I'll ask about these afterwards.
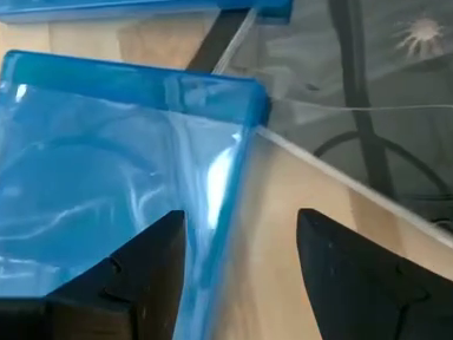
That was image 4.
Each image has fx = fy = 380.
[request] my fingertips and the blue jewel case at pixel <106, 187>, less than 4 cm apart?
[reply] no
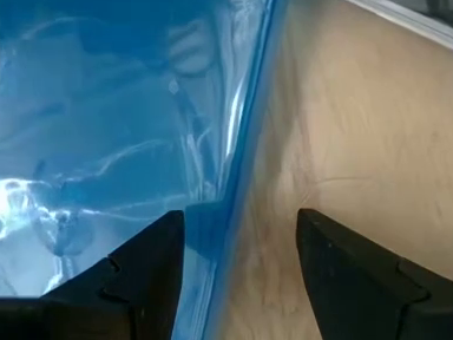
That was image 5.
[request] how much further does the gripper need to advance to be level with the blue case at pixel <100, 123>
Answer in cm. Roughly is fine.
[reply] 4 cm in the pointing direction.
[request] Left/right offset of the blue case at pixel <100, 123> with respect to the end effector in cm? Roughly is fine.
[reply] About 5 cm to the left, I think.
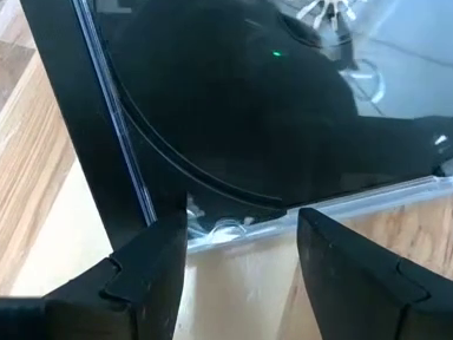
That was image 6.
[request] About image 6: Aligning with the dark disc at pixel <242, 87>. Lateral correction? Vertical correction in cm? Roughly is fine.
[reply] Adjust 0 cm to the left and 4 cm up.
